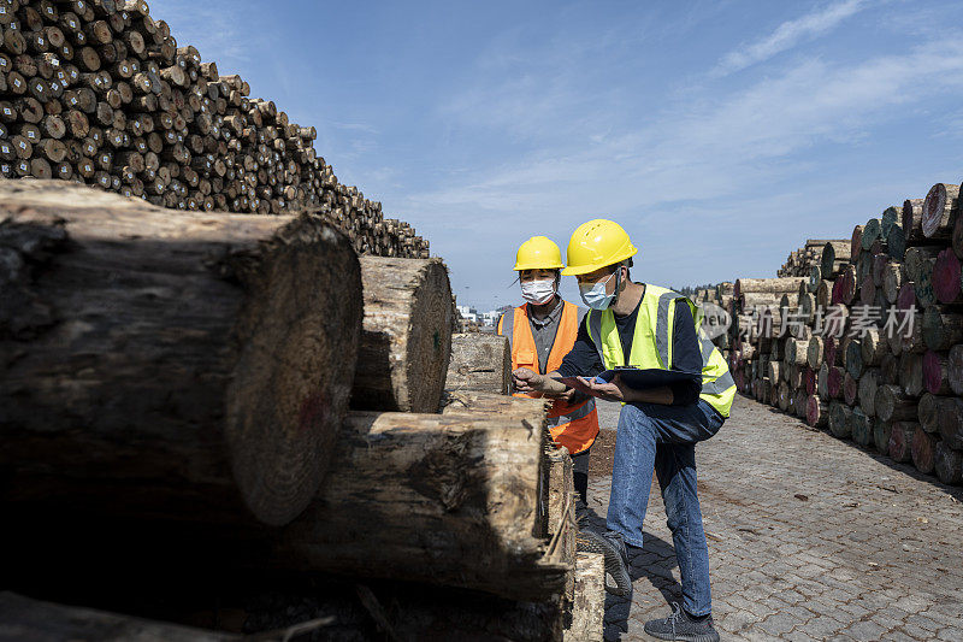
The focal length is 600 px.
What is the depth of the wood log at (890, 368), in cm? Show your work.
Edges: (889, 353), (889, 384)
Physical span ≈ 40.5 cm
Span in pixels = 384 − 353 = 31 px
Distance from the camera = focal length × physical span ÷ span in pixels = 600 × 40.5 ÷ 31 = 783.9 cm
